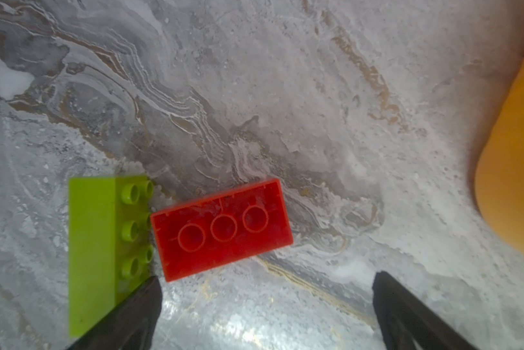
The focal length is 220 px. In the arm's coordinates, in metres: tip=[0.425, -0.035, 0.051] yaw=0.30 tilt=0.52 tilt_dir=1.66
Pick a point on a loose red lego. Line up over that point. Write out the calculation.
Loose red lego: at (221, 231)
Spot straight below the gripper: (261, 253)
Gap right in the image ≈ -0.022 m
Gap up in the image ≈ 0.018 m
Image right, in the arm's axes = (cos(yaw), sin(yaw)) = (cos(0.30), sin(0.30)) = (0.955, 0.296)
Image up, in the arm's axes = (-sin(yaw), cos(yaw)) = (-0.296, 0.955)
Move = gap right * image right + gap up * image up = -0.022 * (0.955, 0.296) + 0.018 * (-0.296, 0.955) = (-0.026, 0.011) m
New position = tip + move = (0.425, -0.035) + (-0.026, 0.011) = (0.399, -0.024) m
Length of the move = sqrt((-0.026)^2 + 0.011^2) = 0.028 m
Lined up before moving (within 0.02 m)? 0.028 >= 0.02, so no
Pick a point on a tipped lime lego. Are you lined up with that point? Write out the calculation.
Tipped lime lego: at (97, 251)
Spot straight below the gripper: (261, 253)
Gap right in the image ≈ -0.072 m
Gap up in the image ≈ 0.015 m
Image right, in the arm's axes = (cos(yaw), sin(yaw)) = (cos(0.30), sin(0.30)) = (0.955, 0.296)
Image up, in the arm's axes = (-sin(yaw), cos(yaw)) = (-0.296, 0.955)
Move = gap right * image right + gap up * image up = -0.072 * (0.955, 0.296) + 0.015 * (-0.296, 0.955) = (-0.073, -0.007) m
New position = tip + move = (0.425, -0.035) + (-0.073, -0.007) = (0.352, -0.042) m
Length of the move = sqrt((-0.073)^2 + (-0.007)^2) = 0.073 m
Lined up (within 0.02 m)? 0.073 >= 0.02, so no
